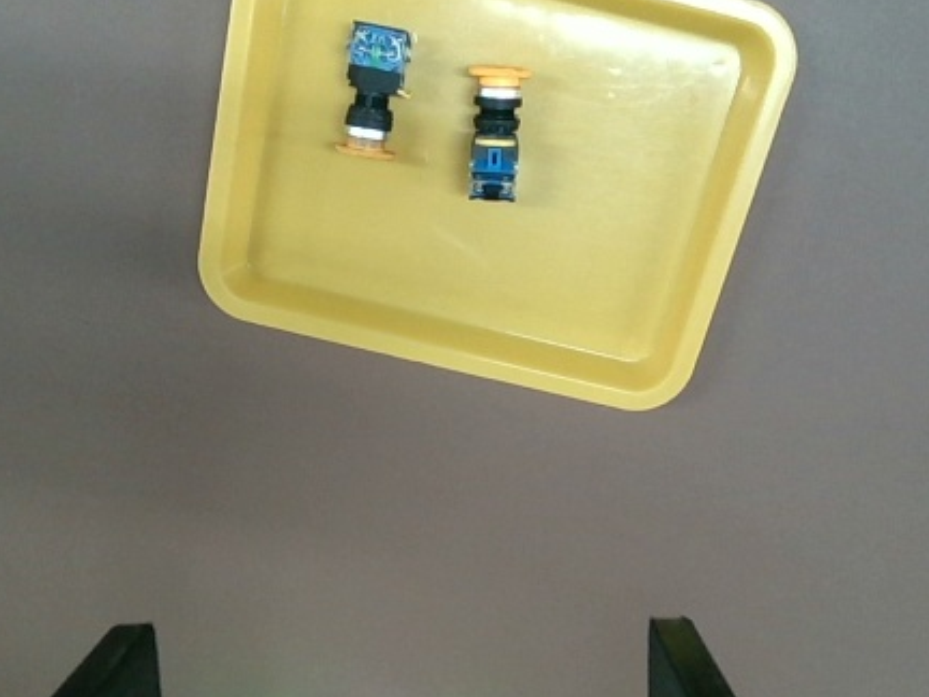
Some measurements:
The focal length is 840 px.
Q1. Is the yellow tray near (579, 289) less than 20 cm from the gripper's fingertips?
A1. No

